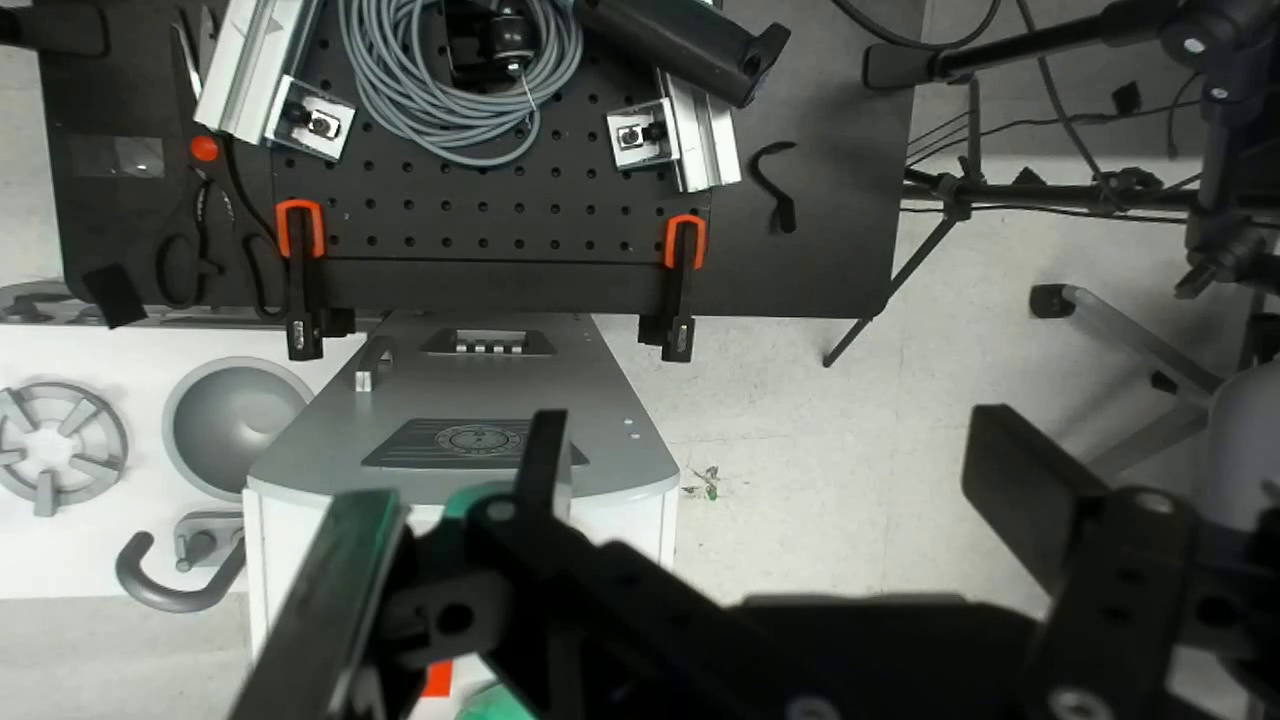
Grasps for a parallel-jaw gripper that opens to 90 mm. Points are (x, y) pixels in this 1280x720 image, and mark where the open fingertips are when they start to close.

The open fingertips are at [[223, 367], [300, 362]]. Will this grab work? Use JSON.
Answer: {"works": false, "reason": "finger_hits_object"}

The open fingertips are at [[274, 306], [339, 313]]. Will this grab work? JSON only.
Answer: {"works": true}

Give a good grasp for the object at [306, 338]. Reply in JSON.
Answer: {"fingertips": [[279, 280], [327, 280]]}

